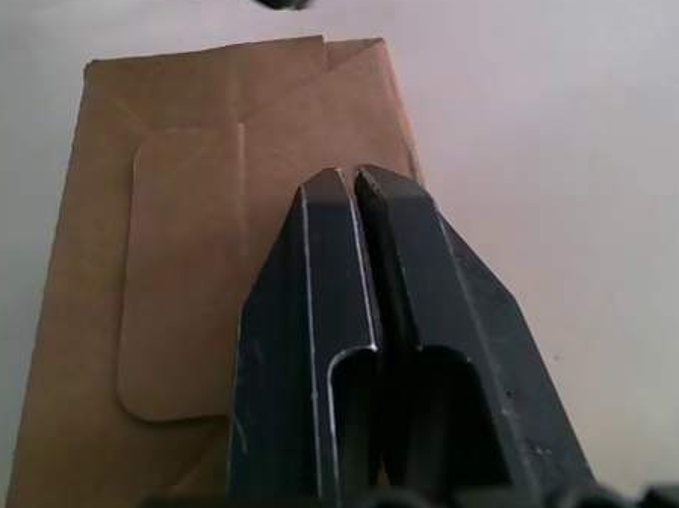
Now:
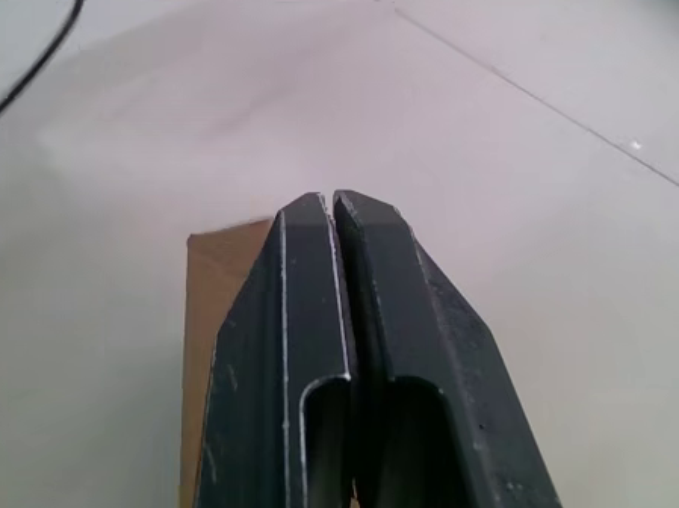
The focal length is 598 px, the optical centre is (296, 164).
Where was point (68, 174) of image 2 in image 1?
out of view
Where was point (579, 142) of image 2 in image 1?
out of view
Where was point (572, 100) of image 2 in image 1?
out of view
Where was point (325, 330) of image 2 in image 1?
on the gripper
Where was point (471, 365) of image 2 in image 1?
on the gripper
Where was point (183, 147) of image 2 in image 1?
out of view
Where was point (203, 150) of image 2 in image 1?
out of view
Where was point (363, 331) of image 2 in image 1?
on the gripper
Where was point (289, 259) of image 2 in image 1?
on the gripper
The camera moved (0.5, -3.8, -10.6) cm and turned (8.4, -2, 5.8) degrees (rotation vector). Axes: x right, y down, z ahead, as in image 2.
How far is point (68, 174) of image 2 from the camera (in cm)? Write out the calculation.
Same point in image 1: out of view, so can't triangulate
Depth by eye ≈ 38.0 cm
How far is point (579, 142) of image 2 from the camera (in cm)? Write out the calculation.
Same point in image 1: out of view, so can't triangulate
Depth by eye ≈ 34.1 cm
